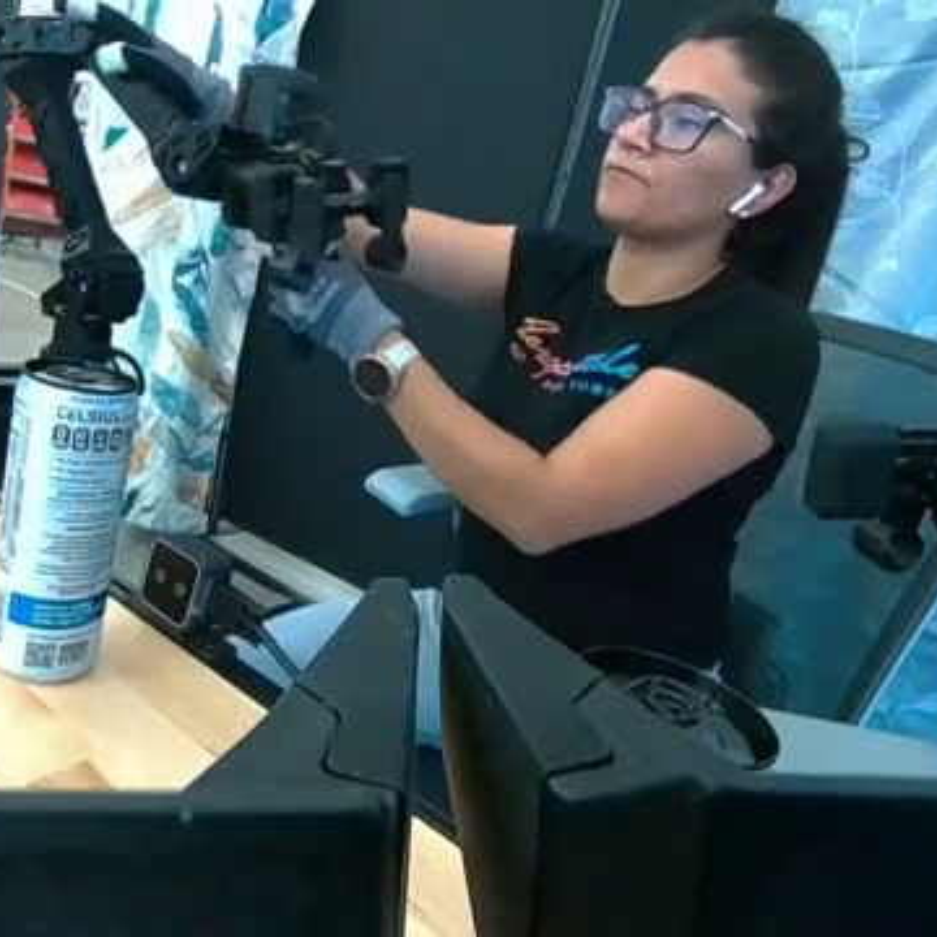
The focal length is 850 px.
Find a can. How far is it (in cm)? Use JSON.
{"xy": [74, 399], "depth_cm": 39.2}
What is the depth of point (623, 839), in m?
0.049
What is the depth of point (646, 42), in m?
1.159
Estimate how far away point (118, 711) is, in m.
0.426
